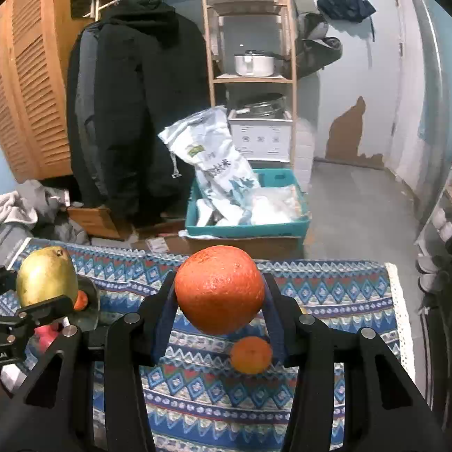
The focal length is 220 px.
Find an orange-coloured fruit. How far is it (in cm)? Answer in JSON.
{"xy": [219, 289], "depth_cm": 9.1}
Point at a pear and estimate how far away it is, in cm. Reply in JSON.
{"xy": [47, 273], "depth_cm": 12.8}
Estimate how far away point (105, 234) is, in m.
1.017
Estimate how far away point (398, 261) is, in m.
0.787
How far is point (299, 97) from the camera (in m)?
0.836
